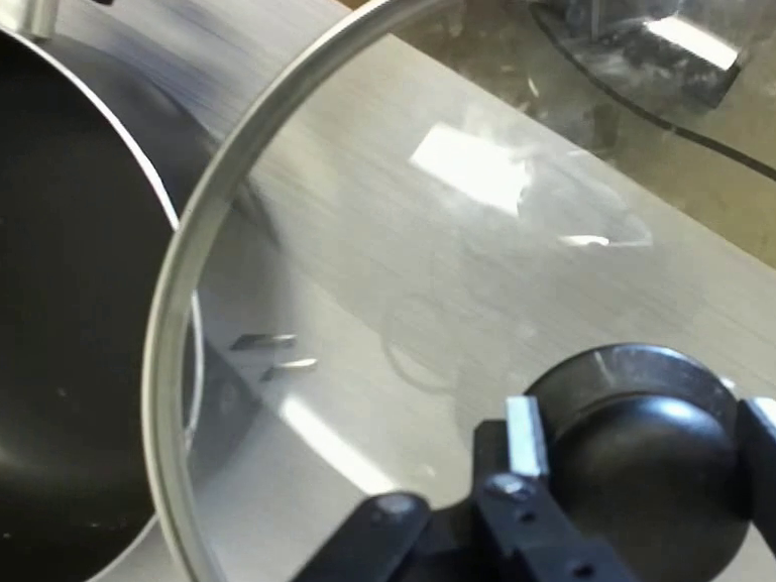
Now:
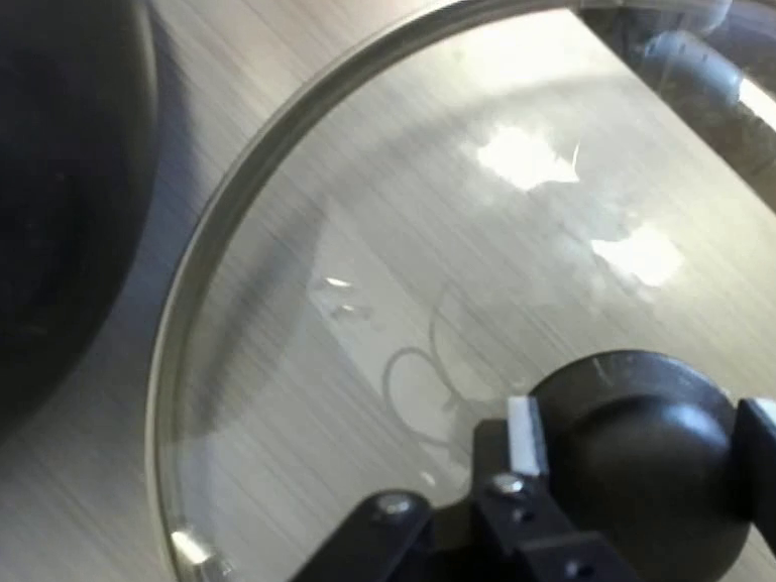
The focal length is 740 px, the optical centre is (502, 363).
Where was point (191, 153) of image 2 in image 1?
[289, 244]
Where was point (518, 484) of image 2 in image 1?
on the gripper
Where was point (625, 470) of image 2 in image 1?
moved
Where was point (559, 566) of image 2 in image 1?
on the gripper
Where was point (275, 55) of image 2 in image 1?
[320, 171]
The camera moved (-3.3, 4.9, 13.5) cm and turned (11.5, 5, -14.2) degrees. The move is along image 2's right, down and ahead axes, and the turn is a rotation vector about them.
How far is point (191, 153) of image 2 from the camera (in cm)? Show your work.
Match in image 1: (289, 244)
Lens distortion: small
Corrected for the turn = (289, 244) rotated by (-11.5, -5, 14.2) degrees = (241, 334)
Parallax in y = 334 - 153 = 181 px
Pixels from centre = 334 - 363 = -29 px
Depth = (focal length * move down - pixels from centre * move ahead) / parallax = (740 * 4.9 - (-29) * 13.5) / 181 = (3626 - (-391.5)) / 181 = 4017.5 / 181 = 22.2 cm
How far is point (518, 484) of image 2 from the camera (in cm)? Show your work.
Match in image 1: it moves with the camera, so can't triangulate
Depth by eye: about 12.4 cm
